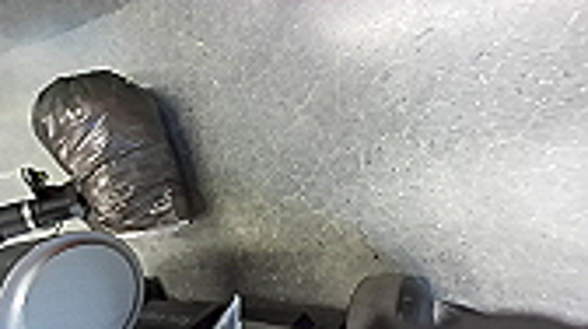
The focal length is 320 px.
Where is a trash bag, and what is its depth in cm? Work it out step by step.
Location: (99, 127)
Opposite edges: (80, 74), (136, 229)
Size in pixels = √((136 - 80)² + (229 - 74)²) = 165 px
Physical size ≈ 26.7 cm
Distance from the camera = focal length × physical size / size in pixels = 320 × 26.7 / 165 = 51.8 cm
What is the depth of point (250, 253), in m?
0.551
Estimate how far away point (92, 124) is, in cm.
49.7
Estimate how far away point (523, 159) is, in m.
0.327
